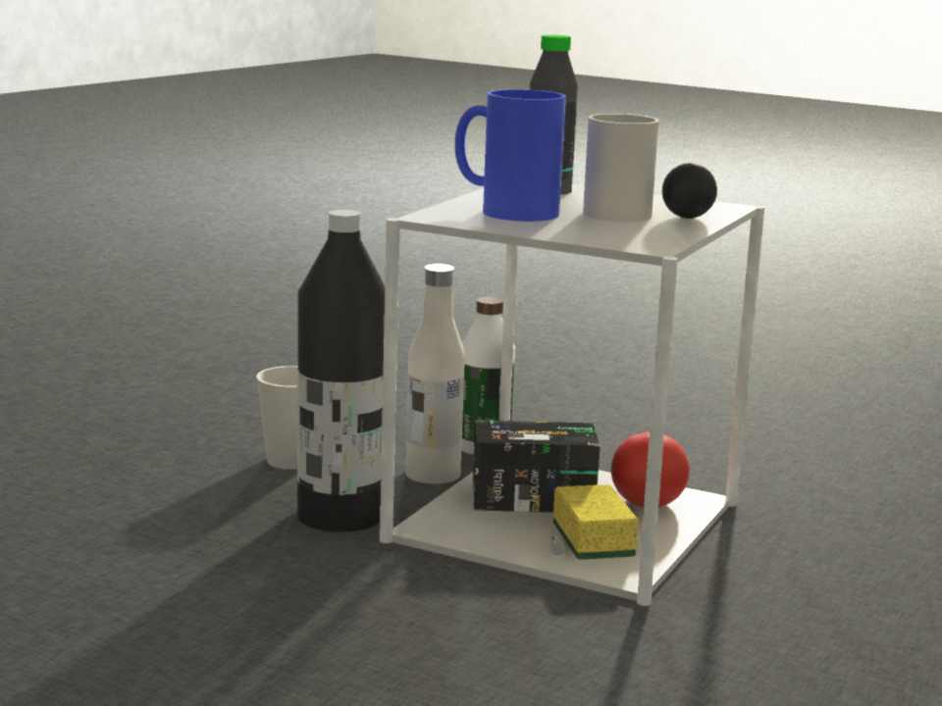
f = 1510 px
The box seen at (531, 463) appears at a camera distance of 151 cm.
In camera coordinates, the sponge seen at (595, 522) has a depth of 142 cm.
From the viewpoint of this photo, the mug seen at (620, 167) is 139 cm away.
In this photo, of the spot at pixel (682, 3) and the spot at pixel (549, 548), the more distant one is the spot at pixel (682, 3).
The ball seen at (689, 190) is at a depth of 140 cm.
